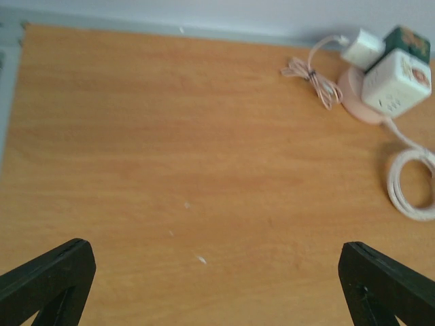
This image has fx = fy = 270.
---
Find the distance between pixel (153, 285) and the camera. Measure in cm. 26.3
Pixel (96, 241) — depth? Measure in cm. 26.5
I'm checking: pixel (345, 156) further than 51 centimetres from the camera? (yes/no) no
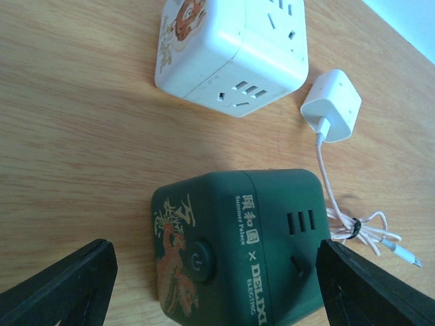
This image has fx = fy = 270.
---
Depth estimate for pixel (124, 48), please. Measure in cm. 13.5
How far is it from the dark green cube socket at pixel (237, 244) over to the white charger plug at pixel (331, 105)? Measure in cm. 15.3
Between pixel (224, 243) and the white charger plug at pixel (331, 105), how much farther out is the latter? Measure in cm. 11.4
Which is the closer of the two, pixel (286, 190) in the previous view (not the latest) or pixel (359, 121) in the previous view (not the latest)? pixel (286, 190) in the previous view (not the latest)
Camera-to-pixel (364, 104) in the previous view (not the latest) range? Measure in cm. 37.9
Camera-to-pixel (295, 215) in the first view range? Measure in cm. 32.4
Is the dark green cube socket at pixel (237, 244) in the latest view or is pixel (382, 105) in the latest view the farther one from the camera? pixel (382, 105) in the latest view
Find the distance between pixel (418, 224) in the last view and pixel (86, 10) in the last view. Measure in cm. 38.0
